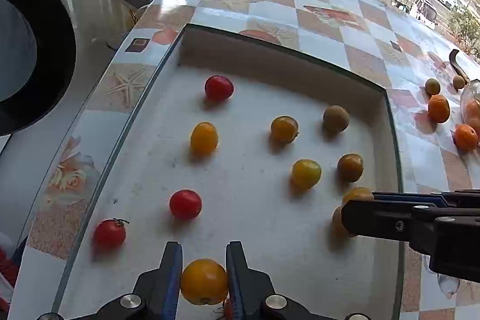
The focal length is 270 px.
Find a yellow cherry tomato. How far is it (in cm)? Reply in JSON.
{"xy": [305, 175], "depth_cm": 18.4}
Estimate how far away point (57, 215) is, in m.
0.180
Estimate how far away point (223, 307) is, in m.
0.158
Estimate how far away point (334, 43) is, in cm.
29.1
